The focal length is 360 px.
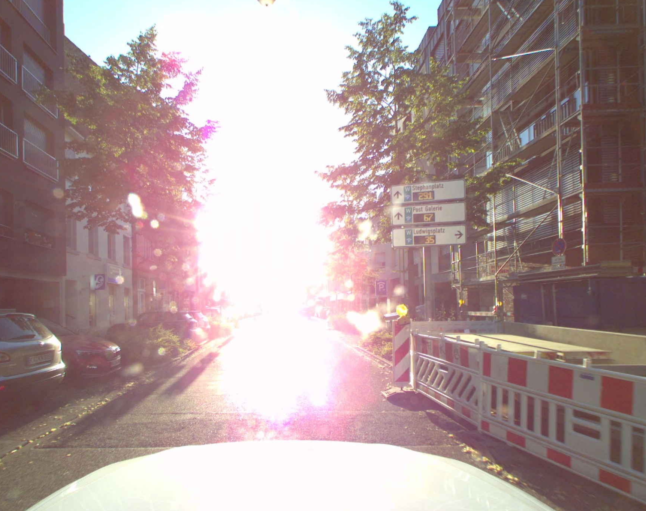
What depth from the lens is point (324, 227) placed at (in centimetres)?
1309

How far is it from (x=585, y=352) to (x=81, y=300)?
19.9 meters

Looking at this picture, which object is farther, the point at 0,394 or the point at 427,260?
the point at 427,260

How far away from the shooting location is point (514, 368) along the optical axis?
12.3ft

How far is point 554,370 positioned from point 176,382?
6.53 meters

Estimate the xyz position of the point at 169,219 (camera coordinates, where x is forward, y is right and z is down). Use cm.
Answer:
(1116, -492, -110)

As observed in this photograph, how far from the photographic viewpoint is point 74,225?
56.4ft

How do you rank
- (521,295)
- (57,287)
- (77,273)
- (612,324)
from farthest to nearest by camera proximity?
(77,273) > (57,287) > (521,295) > (612,324)

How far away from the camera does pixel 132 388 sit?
21.6 feet

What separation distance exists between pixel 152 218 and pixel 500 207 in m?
13.2

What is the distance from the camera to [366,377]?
24.7 ft

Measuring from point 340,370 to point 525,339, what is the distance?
4044 millimetres

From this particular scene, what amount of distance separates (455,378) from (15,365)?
5945 mm

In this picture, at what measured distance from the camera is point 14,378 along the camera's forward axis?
4261 millimetres

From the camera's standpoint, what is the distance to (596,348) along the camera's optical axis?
5002mm

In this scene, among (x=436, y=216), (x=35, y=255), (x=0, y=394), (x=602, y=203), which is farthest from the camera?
(x=35, y=255)

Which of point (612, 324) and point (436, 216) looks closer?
point (612, 324)

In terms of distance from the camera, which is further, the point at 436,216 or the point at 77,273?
the point at 77,273

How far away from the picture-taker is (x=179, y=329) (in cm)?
1472

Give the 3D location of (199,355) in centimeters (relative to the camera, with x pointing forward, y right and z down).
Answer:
(1124, -410, 324)

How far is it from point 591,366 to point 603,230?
9.42 meters

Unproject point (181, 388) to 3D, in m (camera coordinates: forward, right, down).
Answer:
(6.47, -2.75, 2.53)

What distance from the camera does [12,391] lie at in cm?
413
